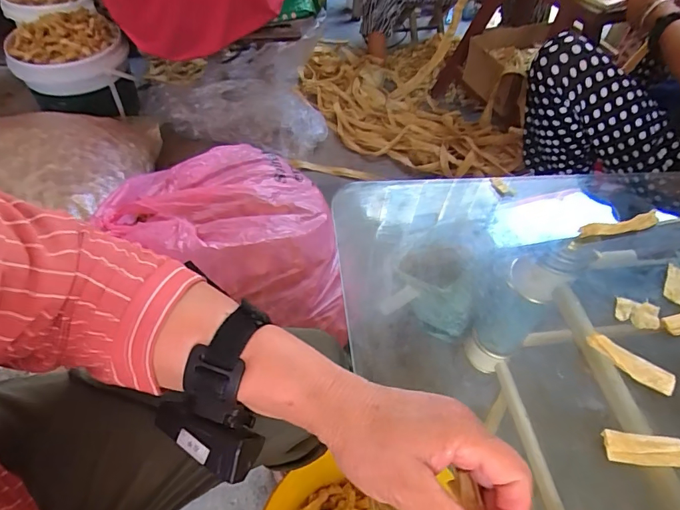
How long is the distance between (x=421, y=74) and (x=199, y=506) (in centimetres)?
128.7

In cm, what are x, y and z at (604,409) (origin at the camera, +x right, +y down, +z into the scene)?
(21.6, 12.7, 35.9)

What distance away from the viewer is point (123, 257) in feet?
0.926

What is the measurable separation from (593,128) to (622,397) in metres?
0.659

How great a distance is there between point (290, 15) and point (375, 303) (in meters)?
0.768

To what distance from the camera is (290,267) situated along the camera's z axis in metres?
0.757

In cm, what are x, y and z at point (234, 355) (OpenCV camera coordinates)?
(-6.3, 6.0, 26.3)

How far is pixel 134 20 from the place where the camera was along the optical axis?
1.001 metres

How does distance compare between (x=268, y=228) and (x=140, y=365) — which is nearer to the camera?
(x=140, y=365)

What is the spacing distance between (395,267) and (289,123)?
0.654m

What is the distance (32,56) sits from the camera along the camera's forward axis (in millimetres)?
924

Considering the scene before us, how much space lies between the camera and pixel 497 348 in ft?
2.396

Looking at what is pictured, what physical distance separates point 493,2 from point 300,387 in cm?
134.6

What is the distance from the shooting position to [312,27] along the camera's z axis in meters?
1.112

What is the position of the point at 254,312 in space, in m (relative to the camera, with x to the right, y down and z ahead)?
(-0.055, 0.037, 0.279)

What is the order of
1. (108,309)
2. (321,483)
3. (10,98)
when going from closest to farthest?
(108,309) → (321,483) → (10,98)

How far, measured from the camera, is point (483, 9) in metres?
1.234

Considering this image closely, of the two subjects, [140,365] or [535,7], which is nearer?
[140,365]

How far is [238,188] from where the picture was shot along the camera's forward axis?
784 millimetres

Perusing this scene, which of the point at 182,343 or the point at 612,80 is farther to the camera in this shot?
the point at 612,80

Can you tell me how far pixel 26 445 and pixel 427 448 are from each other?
312 millimetres

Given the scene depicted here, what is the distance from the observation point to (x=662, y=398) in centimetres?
37.0

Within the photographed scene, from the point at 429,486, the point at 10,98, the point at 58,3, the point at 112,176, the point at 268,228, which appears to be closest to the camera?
the point at 429,486
